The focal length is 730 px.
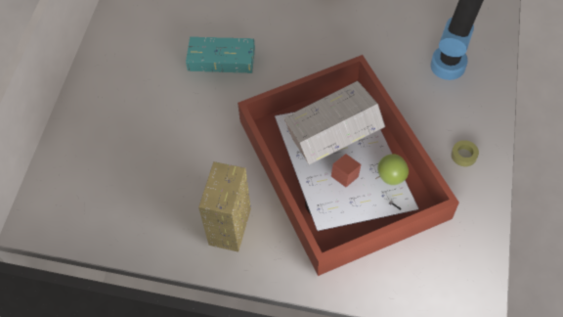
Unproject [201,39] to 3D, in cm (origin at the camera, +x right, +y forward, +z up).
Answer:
(-18.8, 170.9, 28.0)

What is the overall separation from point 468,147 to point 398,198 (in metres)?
0.213

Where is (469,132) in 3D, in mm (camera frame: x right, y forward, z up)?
(405, 1609, 56)

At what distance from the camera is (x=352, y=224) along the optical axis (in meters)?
1.503

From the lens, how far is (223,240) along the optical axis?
56.83 inches

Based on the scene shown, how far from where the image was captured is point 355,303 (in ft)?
4.669

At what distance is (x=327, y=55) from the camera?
1.723 m

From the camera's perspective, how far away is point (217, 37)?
171.1 centimetres

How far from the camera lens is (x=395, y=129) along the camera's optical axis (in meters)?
1.578

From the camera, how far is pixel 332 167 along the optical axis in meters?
1.479

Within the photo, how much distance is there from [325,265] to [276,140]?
1.058 feet

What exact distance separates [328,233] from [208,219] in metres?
0.265

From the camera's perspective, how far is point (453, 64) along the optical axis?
1.651 m

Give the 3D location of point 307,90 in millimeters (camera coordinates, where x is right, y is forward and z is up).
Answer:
(57, 1626, 151)

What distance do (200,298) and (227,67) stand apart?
2.666 feet

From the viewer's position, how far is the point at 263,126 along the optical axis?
162.5 cm

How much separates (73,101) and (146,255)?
17.25 inches
